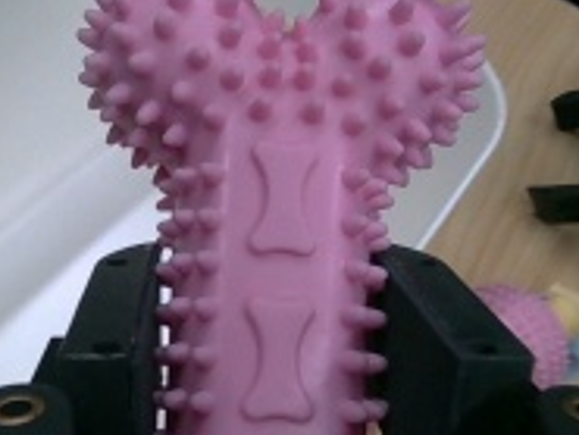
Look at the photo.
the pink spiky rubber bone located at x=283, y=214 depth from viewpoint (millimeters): 89
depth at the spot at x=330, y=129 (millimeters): 94
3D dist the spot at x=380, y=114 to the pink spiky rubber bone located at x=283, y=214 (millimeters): 20
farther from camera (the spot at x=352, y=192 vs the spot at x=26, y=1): spot at x=26, y=1
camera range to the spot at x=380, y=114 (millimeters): 96
